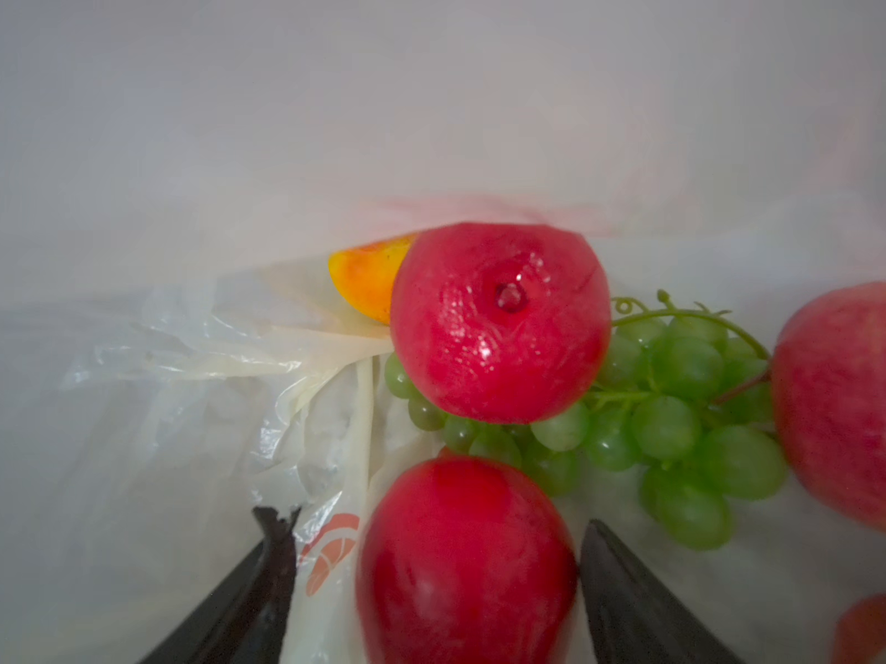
**Question:** Between the claim that the red apple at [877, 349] is further left than the red fruit at [500, 294] and the claim that the red fruit at [500, 294] is further left than the red apple, which is correct, the second claim or the first claim?
A: the second claim
B: the first claim
**Answer:** A

**Question:** Counting pixel columns from the left edge, does the red apple sit in a higher-numbered column than the orange fruit at [364, 268]?
A: yes
B: no
**Answer:** A

**Question:** After exchanging the positions of the orange fruit at [364, 268] and the red apple, would the camera see the red apple as the more distant of the two?
A: no
B: yes
**Answer:** B

**Question:** Under the rule 'ignore the orange fruit at [364, 268] unless it is the nearer of it and the red fruit at [500, 294] to the lens', is the orange fruit at [364, 268] ignored?
A: yes
B: no
**Answer:** A

**Question:** Reading this image like a line of English text, which would you reach first, the red fruit at [500, 294] or the orange fruit at [364, 268]?
A: the red fruit
B: the orange fruit
**Answer:** B

